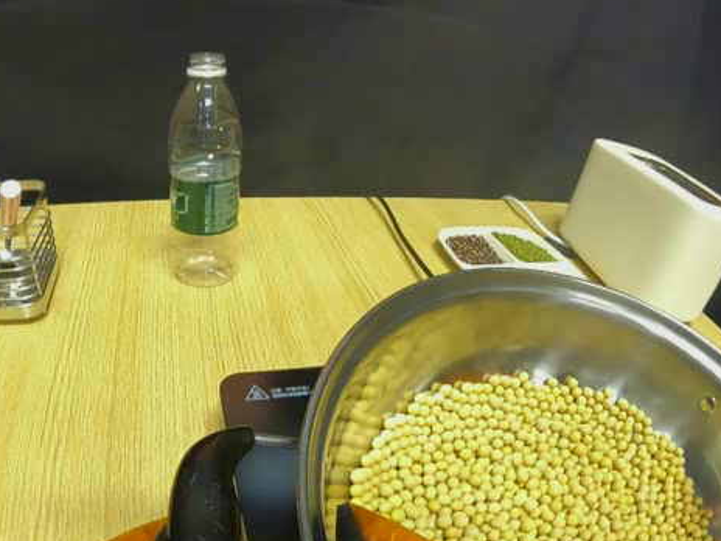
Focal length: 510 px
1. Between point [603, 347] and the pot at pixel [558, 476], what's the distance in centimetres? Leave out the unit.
8.7
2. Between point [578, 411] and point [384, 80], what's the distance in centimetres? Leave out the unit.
54.0
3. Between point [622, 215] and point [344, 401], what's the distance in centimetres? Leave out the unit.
45.7
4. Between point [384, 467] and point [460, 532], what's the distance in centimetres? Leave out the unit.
4.7
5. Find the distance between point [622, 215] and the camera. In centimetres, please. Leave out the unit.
49.6
